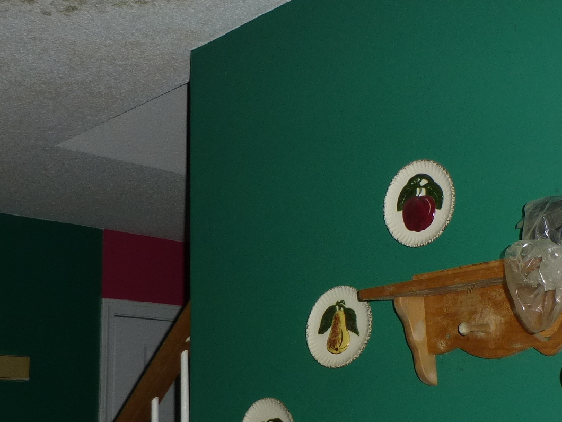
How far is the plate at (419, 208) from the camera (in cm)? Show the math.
Opposite edges: (419, 159), (419, 246)
True size ≈ 16.8 cm
Apparent size = 246 - 159 = 87 px
Focal length ≈ 940 px
Distance from the camera = focal length × true size / apparent size = 940 × 16.8 / 87 = 181.5 cm
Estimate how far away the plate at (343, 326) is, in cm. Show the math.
Opposite edges: (338, 286), (338, 367)
True size ≈ 16.7 cm
Apparent size = 367 - 286 = 81 px
Distance from the camera = focal length × true size / apparent size = 940 × 16.7 / 81 = 193.8 cm
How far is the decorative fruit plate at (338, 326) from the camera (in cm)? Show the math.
Opposite edges: (338, 286), (338, 367)
True size ≈ 16.7 cm
Apparent size = 367 - 286 = 81 px
Distance from the camera = focal length × true size / apparent size = 940 × 16.7 / 81 = 193.8 cm
